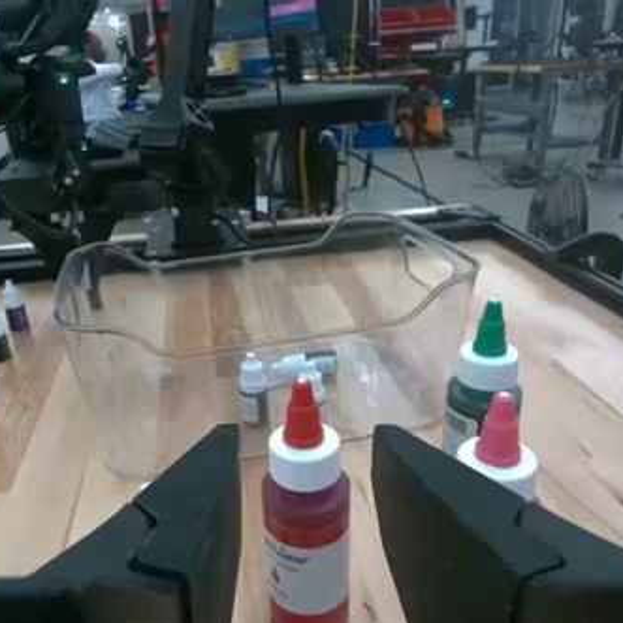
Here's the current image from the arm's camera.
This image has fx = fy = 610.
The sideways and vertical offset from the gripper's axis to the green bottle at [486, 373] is 3.9 inches right and 2.3 inches down.
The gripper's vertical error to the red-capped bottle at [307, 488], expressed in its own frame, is 2.9 inches down.
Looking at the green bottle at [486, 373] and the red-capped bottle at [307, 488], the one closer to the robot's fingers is the red-capped bottle.
